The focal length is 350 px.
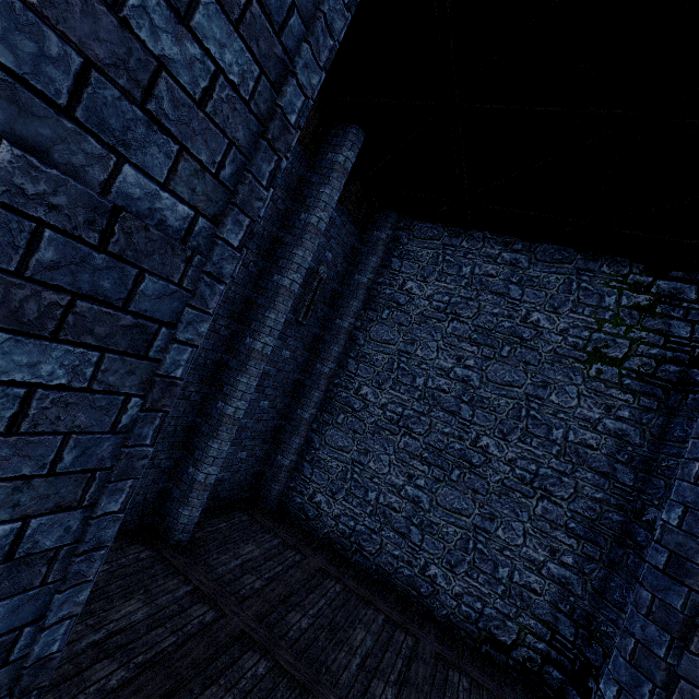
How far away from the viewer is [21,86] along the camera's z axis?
102cm

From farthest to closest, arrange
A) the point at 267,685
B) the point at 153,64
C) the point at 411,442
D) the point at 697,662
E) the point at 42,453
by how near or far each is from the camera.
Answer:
the point at 411,442 > the point at 267,685 > the point at 697,662 > the point at 42,453 > the point at 153,64

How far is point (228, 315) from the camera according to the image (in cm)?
741

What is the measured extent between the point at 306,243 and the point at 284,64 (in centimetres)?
598

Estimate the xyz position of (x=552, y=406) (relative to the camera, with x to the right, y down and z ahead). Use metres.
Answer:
(4.94, 1.40, 8.52)

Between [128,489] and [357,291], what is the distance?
9.40 meters

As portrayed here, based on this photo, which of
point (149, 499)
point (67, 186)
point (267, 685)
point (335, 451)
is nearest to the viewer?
point (67, 186)

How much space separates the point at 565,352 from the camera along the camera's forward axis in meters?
8.65

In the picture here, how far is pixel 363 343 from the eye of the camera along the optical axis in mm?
10688

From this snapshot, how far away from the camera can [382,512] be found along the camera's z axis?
945 centimetres

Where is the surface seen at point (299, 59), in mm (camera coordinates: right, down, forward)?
(-258, -1506, 1815)

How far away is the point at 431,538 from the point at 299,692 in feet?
15.1

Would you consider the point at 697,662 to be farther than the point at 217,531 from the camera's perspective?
No

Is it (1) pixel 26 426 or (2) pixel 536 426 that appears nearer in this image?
(1) pixel 26 426

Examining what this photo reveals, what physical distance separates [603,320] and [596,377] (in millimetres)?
1410

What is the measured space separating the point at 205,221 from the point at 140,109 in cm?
48

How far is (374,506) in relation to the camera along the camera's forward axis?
31.4ft

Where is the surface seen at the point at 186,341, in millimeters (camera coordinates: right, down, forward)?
(-845, -42, 1809)

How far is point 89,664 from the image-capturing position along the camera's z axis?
4.48 m

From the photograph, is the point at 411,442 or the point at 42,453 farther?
the point at 411,442

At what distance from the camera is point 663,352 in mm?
7922

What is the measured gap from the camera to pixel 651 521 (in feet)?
23.0

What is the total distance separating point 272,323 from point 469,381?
17.6 ft
